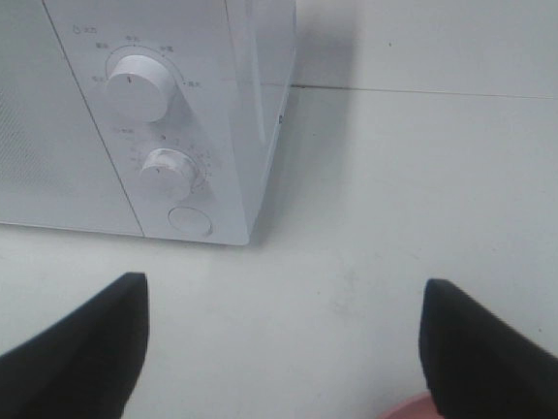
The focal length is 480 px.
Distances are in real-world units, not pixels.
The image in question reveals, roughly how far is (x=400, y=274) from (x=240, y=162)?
16.3 cm

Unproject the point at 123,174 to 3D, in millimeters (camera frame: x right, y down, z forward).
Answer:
(-117, -27, 368)

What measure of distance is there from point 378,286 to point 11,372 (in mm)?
348

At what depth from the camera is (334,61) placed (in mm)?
600

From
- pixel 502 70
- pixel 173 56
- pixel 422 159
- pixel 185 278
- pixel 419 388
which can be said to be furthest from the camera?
pixel 502 70

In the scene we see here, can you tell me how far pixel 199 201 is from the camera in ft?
1.238

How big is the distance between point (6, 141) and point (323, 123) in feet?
0.991

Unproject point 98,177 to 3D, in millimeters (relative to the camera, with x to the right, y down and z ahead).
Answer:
(-139, -24, 377)

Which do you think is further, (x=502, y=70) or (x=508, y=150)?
(x=502, y=70)

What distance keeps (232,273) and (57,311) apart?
14.3 centimetres

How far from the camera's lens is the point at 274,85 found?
18.19 inches

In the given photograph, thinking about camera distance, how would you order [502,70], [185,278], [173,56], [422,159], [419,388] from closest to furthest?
[173,56] → [419,388] → [185,278] → [422,159] → [502,70]

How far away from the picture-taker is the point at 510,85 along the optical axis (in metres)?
0.548

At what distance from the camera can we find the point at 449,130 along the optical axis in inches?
20.03

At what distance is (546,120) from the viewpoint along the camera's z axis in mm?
508

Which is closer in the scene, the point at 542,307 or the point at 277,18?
the point at 542,307

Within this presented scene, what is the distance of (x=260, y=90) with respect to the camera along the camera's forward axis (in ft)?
1.297

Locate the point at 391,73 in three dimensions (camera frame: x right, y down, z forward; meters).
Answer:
(0.137, -0.165, 0.577)

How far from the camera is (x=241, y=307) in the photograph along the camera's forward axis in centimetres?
39.4

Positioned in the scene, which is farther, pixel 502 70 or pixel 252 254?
pixel 502 70

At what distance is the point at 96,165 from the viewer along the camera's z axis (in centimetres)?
36.6

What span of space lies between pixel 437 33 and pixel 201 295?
18.19 inches

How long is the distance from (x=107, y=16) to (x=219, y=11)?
2.44 inches
